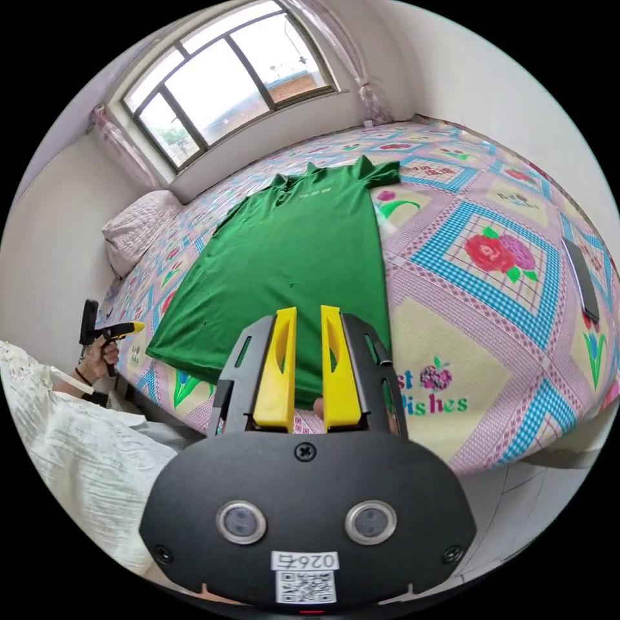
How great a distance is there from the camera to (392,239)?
0.329 meters

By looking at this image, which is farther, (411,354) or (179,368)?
(179,368)

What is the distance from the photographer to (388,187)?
0.429 m

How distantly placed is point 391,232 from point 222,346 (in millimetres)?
429

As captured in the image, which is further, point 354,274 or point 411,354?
point 354,274

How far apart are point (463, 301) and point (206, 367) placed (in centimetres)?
48.3

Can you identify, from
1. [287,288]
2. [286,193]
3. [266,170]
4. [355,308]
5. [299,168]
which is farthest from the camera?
[266,170]

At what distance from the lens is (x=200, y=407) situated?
1.021 ft

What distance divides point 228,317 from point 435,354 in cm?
40.2

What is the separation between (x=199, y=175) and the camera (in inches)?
70.02

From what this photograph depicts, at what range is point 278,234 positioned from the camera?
48.8 cm

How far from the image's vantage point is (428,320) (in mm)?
234

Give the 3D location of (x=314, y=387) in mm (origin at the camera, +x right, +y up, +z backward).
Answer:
(4, -106, -250)

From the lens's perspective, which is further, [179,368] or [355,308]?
[179,368]

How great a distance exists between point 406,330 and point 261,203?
0.751 metres

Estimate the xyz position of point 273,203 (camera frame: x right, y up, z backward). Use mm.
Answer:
(-149, 431, -631)

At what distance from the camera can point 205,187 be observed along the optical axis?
1961 millimetres

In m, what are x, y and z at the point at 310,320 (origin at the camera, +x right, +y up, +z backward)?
(-0.001, -0.012, -0.307)

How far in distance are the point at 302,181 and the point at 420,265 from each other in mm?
633

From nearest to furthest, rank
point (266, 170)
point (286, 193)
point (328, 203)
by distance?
point (328, 203) → point (286, 193) → point (266, 170)

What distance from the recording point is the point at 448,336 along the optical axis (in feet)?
0.696

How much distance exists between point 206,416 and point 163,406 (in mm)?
197

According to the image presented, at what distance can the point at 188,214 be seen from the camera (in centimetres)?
146.8
